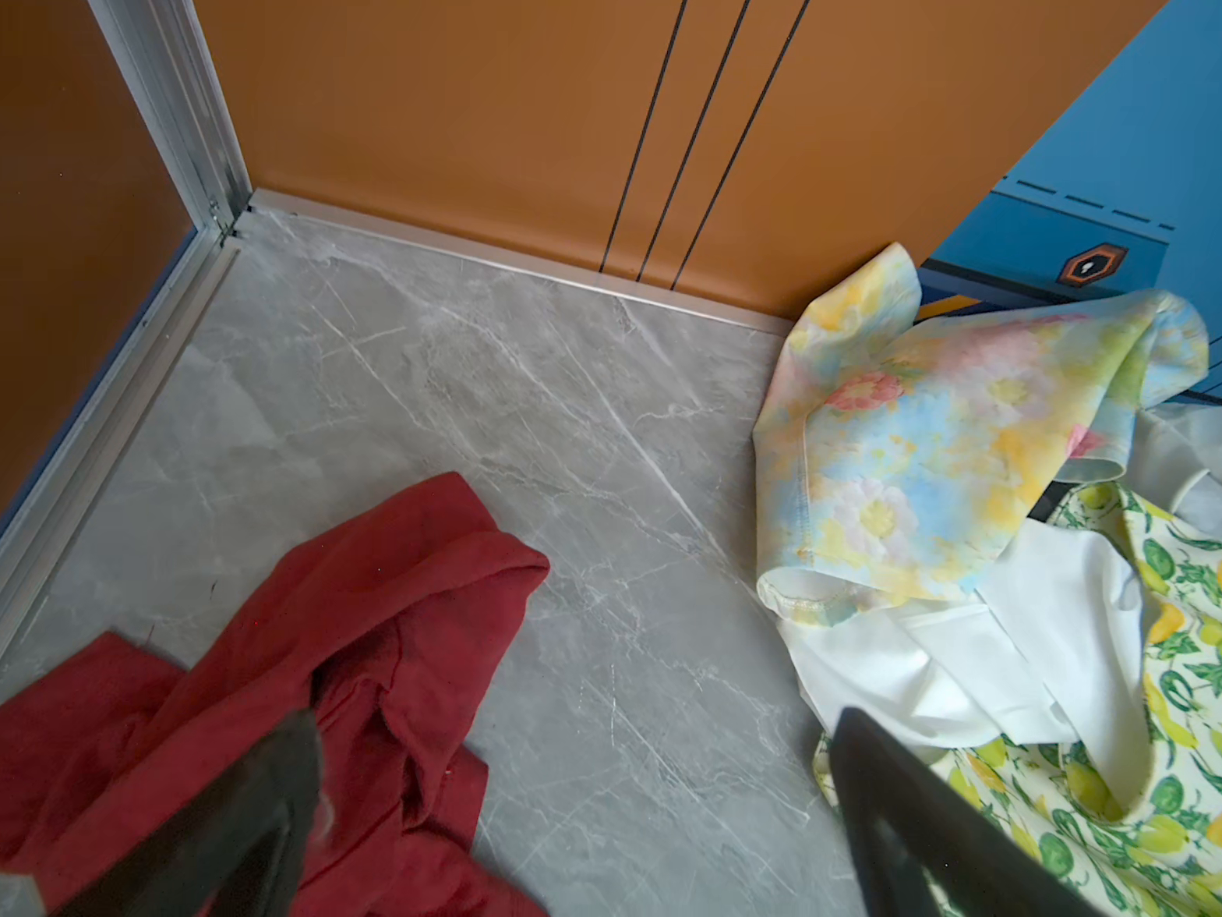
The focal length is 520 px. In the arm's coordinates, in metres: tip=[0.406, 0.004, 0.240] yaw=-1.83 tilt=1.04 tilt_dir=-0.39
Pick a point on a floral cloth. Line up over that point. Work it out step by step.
Floral cloth: pixel (920, 427)
Spot straight below the gripper: (488, 775)
Offset right in the image ≈ 0.257 m
Offset up in the image ≈ 0.179 m
Image right, in the arm's axes = (cos(yaw), sin(yaw)) = (cos(-1.83), sin(-1.83)) = (-0.256, -0.967)
Image up, in the arm's axes = (-sin(yaw), cos(yaw)) = (0.967, -0.256)
Move = offset right · image right + offset up · image up = 0.257 · (-0.256, -0.967) + 0.179 · (0.967, -0.256) = (0.107, -0.294) m
Target = tip + move = (0.406, 0.004) + (0.107, -0.294) = (0.513, -0.290) m
Distance to move = √(0.107² + (-0.294)²) = 0.313 m
Lined up to begin with (within 0.02 m)? 0.313 ≥ 0.02, so no
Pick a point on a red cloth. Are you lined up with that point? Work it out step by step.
Red cloth: pixel (380, 622)
Spot straight below the gripper: (488, 775)
Offset right in the image ≈ -0.052 m
Offset up in the image ≈ 0.045 m
Image right, in the arm's axes = (cos(yaw), sin(yaw)) = (cos(-1.83), sin(-1.83)) = (-0.256, -0.967)
Image up, in the arm's axes = (-sin(yaw), cos(yaw)) = (0.967, -0.256)
Move = offset right · image right + offset up · image up = -0.052 · (-0.256, -0.967) + 0.045 · (0.967, -0.256) = (0.057, 0.039) m
Target = tip + move = (0.406, 0.004) + (0.057, 0.039) = (0.463, 0.043) m
Distance to move = √(0.057² + 0.039²) = 0.069 m
Lined up (within 0.02 m)? 0.069 ≥ 0.02, so no
